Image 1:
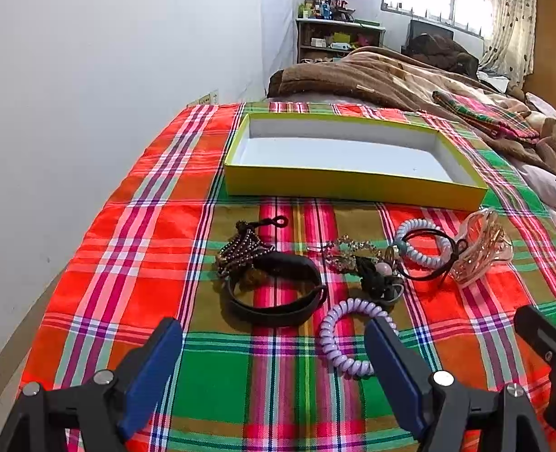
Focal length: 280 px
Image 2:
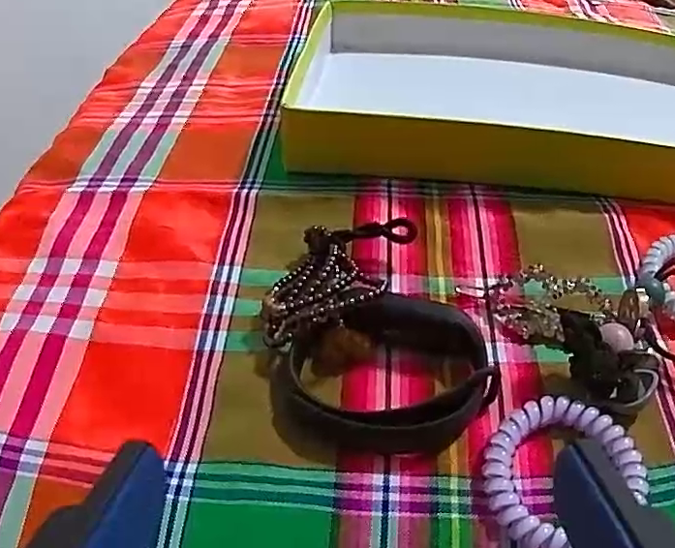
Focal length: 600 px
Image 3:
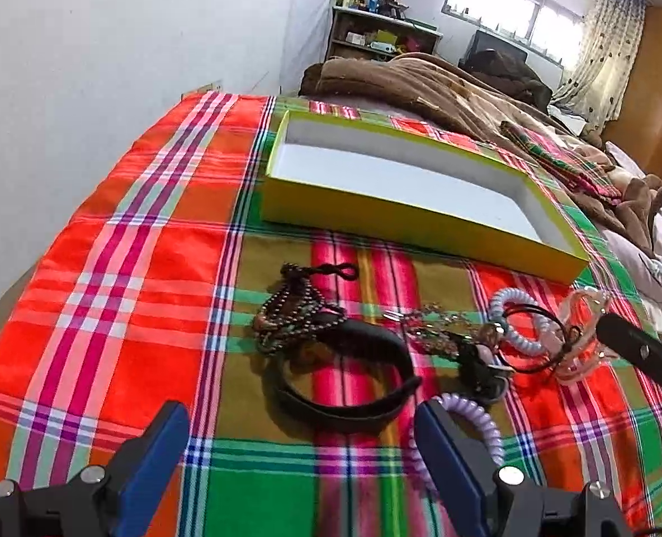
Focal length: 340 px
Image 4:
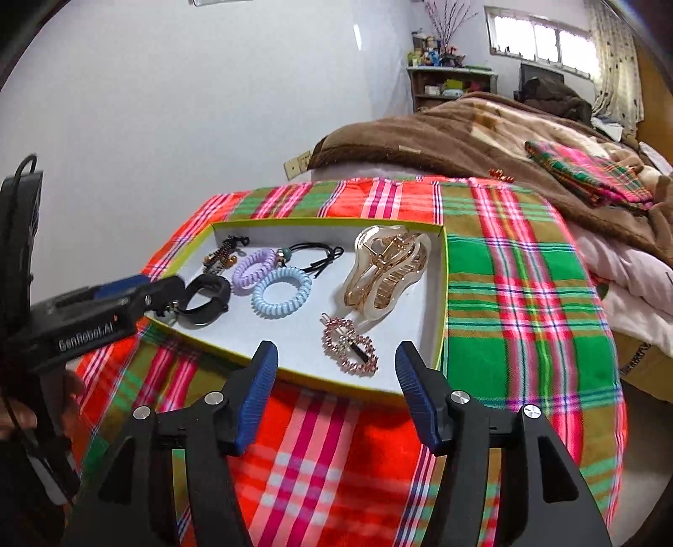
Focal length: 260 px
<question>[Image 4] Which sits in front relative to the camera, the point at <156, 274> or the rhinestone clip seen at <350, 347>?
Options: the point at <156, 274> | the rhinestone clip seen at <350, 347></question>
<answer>the rhinestone clip seen at <350, 347></answer>
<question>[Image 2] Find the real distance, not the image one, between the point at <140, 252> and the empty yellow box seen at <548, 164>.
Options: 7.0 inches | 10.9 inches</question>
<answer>7.0 inches</answer>
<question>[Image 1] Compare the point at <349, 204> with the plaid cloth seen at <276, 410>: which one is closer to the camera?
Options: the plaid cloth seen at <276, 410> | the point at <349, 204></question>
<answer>the plaid cloth seen at <276, 410></answer>
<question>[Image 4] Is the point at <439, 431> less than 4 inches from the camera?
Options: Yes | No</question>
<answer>Yes</answer>
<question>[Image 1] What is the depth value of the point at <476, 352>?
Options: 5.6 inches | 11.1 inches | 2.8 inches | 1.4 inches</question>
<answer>5.6 inches</answer>
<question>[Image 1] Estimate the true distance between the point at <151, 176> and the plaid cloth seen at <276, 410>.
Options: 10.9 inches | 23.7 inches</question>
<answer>10.9 inches</answer>
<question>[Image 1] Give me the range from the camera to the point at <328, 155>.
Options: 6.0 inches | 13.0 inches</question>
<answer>13.0 inches</answer>
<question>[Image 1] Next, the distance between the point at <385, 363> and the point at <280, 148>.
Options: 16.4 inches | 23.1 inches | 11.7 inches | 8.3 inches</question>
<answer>11.7 inches</answer>
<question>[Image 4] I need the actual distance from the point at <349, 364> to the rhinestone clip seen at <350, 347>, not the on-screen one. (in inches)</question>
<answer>0.5 inches</answer>
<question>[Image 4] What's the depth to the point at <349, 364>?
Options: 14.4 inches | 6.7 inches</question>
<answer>6.7 inches</answer>
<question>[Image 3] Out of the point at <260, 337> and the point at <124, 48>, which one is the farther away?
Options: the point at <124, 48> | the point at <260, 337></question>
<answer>the point at <124, 48></answer>
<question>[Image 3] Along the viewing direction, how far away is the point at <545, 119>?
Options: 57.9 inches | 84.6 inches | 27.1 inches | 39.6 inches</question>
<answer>57.9 inches</answer>
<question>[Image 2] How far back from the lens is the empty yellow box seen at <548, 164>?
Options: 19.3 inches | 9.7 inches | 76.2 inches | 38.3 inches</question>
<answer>9.7 inches</answer>
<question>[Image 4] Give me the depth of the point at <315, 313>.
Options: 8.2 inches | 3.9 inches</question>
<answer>8.2 inches</answer>
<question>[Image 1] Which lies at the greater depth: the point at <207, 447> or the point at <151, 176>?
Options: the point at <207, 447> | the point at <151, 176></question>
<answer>the point at <151, 176></answer>
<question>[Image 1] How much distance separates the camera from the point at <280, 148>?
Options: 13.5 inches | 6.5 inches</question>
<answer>13.5 inches</answer>
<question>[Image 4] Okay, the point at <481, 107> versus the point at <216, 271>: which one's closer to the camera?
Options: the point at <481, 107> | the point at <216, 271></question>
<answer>the point at <216, 271></answer>
